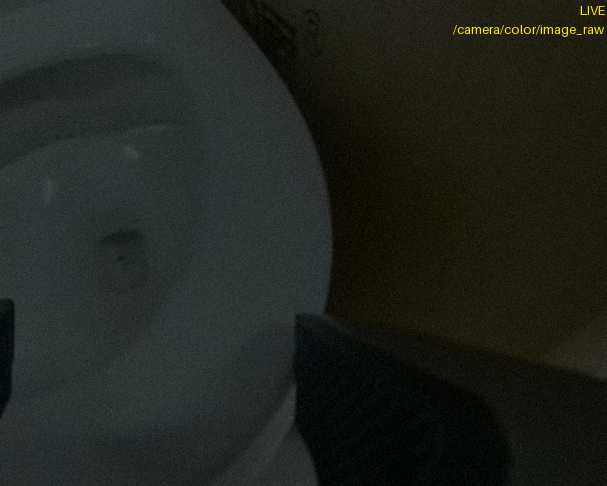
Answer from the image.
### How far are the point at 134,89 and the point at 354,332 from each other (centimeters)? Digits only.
35.2

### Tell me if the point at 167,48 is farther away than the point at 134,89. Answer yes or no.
no

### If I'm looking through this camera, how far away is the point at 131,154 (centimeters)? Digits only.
39.4

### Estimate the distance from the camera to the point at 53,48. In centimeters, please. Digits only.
24.6

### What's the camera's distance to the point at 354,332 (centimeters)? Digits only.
9.1

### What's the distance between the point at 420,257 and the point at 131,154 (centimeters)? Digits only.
34.5

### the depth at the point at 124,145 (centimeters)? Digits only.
38.9

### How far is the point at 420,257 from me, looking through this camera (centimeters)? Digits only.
21.2

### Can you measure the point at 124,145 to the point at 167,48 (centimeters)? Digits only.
18.7

